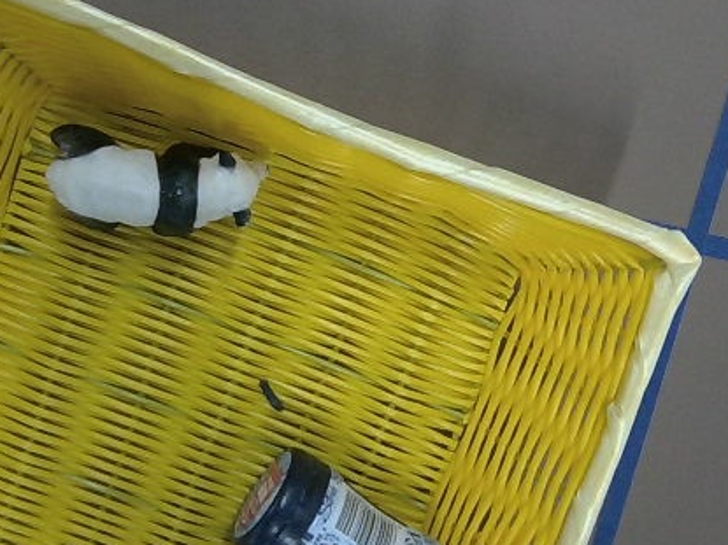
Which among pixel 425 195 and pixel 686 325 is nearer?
pixel 425 195

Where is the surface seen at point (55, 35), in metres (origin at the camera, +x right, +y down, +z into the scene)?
(-0.110, -0.085, 0.278)

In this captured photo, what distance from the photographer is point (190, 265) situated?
34.6 cm

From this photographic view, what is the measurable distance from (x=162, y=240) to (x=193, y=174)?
0.05 metres

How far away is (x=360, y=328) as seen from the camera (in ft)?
1.18

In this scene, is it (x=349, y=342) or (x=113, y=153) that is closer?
(x=113, y=153)

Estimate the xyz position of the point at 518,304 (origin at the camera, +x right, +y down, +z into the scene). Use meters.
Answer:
(0.065, 0.013, 0.351)

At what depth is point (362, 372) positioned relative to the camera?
36.1 centimetres

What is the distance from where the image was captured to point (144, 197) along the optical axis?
29.4cm

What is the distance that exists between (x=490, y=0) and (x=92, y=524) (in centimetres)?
28.9

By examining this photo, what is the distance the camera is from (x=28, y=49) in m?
0.29

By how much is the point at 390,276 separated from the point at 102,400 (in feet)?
0.45

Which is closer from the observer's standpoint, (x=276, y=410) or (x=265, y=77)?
(x=265, y=77)

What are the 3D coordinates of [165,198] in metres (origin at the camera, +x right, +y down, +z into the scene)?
(-0.074, -0.027, 0.295)

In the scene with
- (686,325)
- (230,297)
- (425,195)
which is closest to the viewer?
(425,195)

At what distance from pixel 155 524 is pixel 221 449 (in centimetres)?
4.6

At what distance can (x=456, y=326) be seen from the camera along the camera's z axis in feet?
1.18

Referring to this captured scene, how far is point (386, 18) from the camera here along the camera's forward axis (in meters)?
0.34

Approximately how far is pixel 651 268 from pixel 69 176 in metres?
0.22

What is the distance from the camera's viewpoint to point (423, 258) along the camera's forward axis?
0.35 meters

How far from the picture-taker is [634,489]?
39.9cm

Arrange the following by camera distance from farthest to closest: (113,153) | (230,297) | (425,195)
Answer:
(230,297), (425,195), (113,153)

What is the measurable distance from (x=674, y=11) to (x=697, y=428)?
191 millimetres
